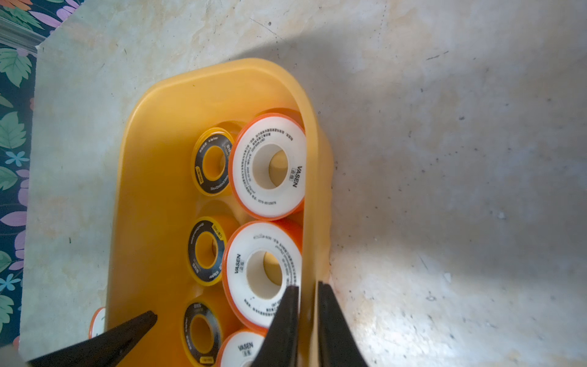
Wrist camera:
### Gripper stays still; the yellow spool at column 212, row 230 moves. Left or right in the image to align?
right

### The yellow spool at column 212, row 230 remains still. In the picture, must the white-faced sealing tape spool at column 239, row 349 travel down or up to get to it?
up

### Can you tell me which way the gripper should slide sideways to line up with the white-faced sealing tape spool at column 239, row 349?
left

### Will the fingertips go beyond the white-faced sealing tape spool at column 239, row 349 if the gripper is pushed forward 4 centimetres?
yes

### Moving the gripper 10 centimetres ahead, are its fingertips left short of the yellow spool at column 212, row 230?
no

